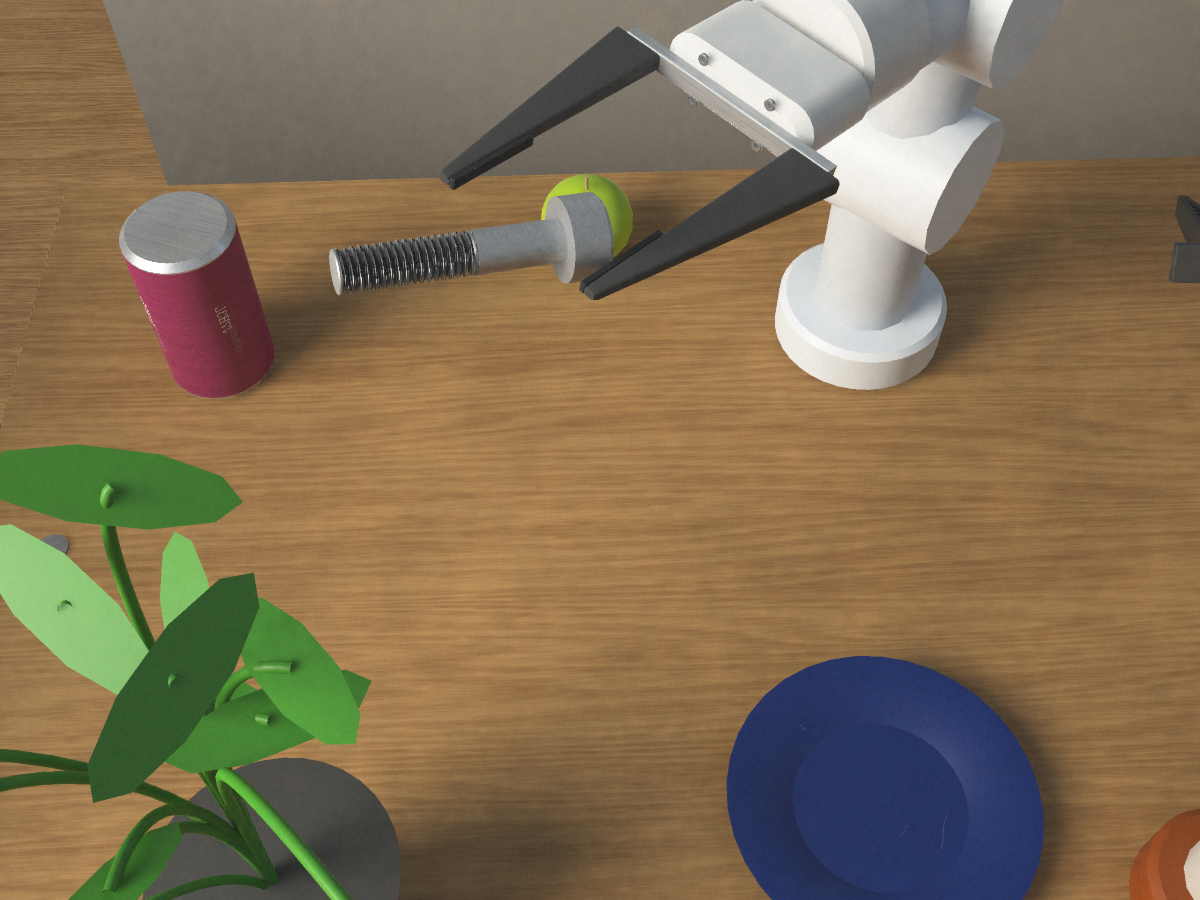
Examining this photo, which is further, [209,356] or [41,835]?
[209,356]

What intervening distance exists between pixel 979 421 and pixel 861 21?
369 mm

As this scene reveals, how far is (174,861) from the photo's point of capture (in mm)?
572

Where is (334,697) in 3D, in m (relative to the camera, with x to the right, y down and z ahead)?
(-0.076, 0.071, 0.383)

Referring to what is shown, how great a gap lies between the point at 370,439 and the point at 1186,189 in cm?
60.6

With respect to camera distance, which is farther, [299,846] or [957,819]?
[957,819]

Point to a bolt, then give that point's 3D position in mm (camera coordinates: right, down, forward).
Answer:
[481, 251], at (-40, -67, 448)

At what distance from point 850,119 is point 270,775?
377mm

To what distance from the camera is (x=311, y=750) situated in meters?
0.706

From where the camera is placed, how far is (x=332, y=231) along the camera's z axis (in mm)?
931

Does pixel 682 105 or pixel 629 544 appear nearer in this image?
pixel 629 544

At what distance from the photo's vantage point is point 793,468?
2.667 feet

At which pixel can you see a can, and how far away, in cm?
(198, 293), 76.4 cm

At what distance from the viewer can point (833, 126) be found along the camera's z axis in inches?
20.53

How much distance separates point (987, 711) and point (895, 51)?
1.154 ft

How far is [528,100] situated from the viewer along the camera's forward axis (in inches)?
19.82

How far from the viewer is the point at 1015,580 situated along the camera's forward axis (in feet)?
2.516

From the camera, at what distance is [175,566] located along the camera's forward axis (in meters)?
0.490

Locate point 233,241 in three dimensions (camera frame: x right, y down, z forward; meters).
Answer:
(-0.211, -0.120, 0.765)
